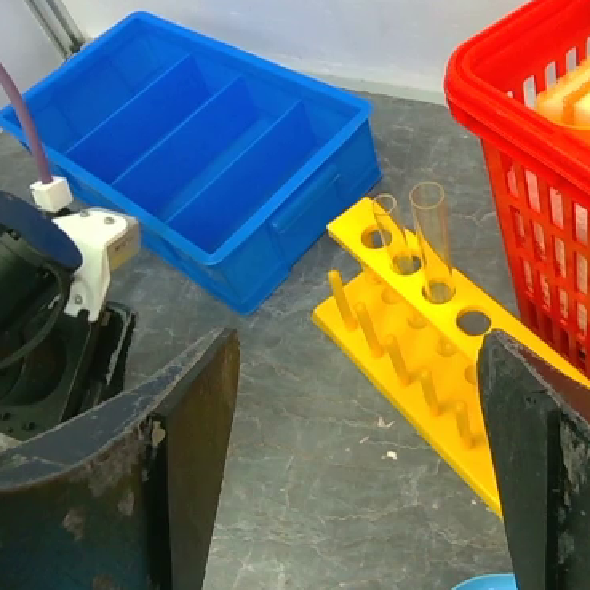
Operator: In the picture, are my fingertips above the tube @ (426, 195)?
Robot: no
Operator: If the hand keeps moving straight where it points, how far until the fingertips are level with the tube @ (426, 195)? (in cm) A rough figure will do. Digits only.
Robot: 16
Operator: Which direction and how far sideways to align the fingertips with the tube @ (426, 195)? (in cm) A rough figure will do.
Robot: right by 4
